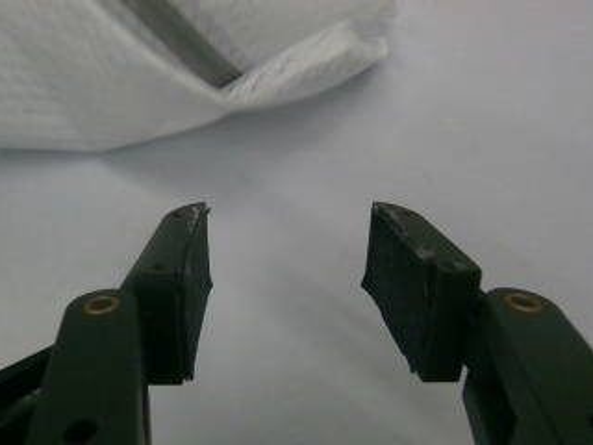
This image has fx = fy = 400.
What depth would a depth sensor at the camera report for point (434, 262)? The estimated depth of point (434, 262) from the camera is 7.4 centimeters.
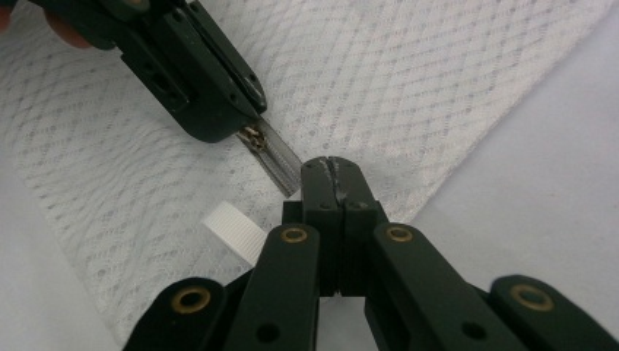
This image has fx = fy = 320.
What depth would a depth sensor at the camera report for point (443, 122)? The estimated depth of point (443, 122) from the camera is 11.9 centimeters.
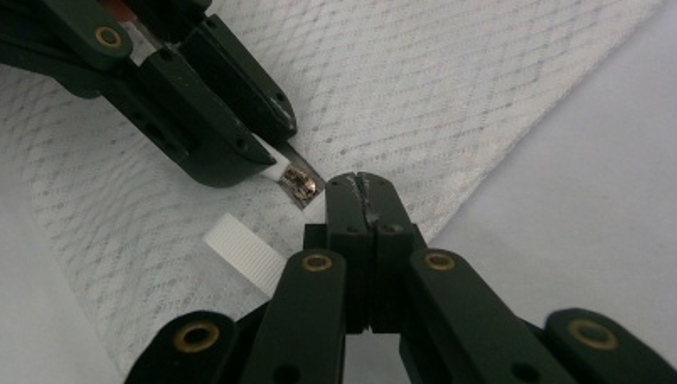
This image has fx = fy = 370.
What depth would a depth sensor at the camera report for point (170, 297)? The estimated depth of point (170, 297) from the camera is 11.3 centimeters.
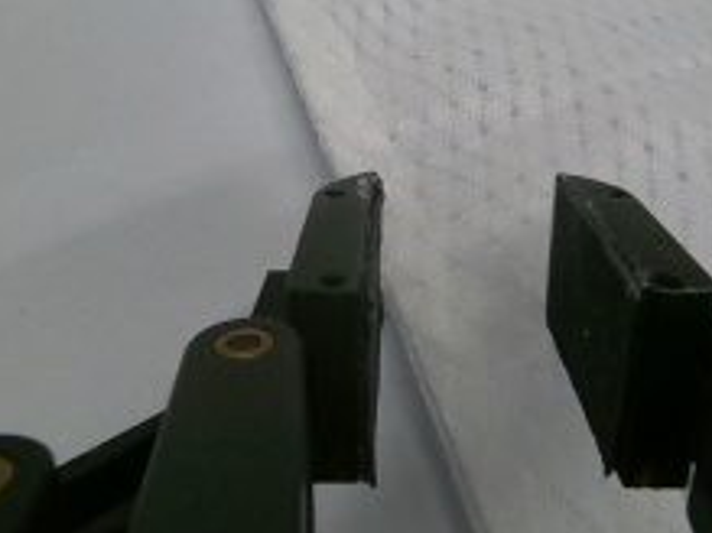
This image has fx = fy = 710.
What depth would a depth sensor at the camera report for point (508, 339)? The estimated depth of point (508, 339) from the camera is 13.4 centimeters.
